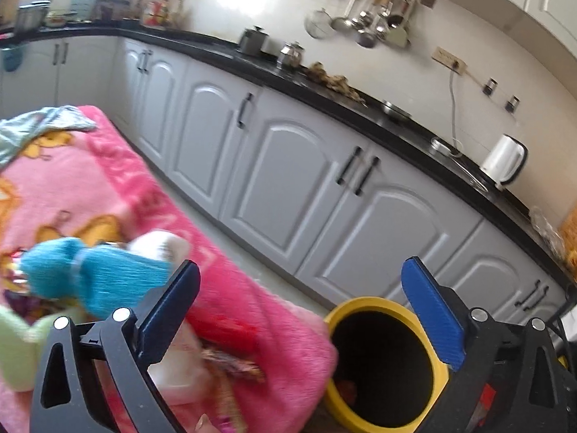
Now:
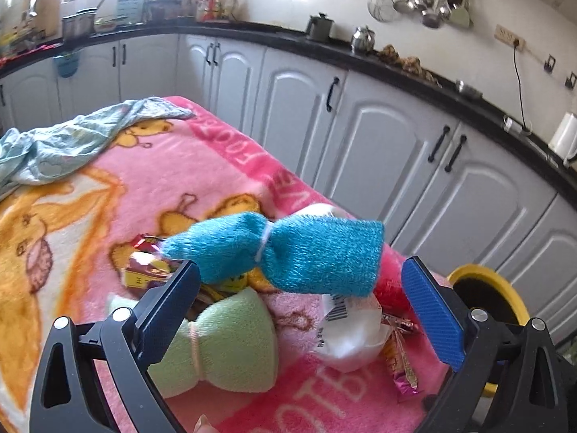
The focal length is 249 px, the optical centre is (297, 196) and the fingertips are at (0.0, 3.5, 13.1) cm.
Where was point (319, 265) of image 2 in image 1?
[111, 297]
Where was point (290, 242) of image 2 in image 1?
[94, 271]
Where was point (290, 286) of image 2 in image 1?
[95, 312]
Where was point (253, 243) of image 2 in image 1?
[65, 267]
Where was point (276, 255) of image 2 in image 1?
[85, 281]
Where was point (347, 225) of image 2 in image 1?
[135, 261]
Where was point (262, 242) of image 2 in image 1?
[72, 267]
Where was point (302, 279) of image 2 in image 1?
[101, 308]
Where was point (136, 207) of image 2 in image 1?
[23, 220]
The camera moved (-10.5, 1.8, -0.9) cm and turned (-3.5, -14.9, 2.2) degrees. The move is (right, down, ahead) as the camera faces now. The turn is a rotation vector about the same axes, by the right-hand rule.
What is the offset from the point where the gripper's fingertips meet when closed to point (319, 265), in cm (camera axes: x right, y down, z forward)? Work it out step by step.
Match in image 1: (111, 297)
Lens distortion: too large to triangulate
Depth by eye ≈ 16.7 cm
Right of the camera ≈ 1.5 cm
Down from the camera ≈ 4.8 cm
Offset = (right, down, depth) - fingertips = (1.5, 4.8, 16.7) - (0.0, 3.5, 13.1) = (1.5, 1.3, 3.6) cm
Between the fingers? no
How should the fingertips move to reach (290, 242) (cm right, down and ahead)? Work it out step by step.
Match in image 1: (94, 271)
Lens distortion: too large to triangulate
Depth by eye ≈ 17.6 cm
Right of the camera = (x - centre x) · depth / focal length = (290 - 297) · 17.6 / 249 = -0.5 cm
Down from the camera = (y - centre y) · depth / focal length = (242 - 196) · 17.6 / 249 = 3.3 cm
Offset = (right, down, depth) - fingertips = (-0.5, 3.3, 17.6) - (0.0, 3.5, 13.1) = (-0.5, -0.2, 4.5) cm
Between the fingers? no
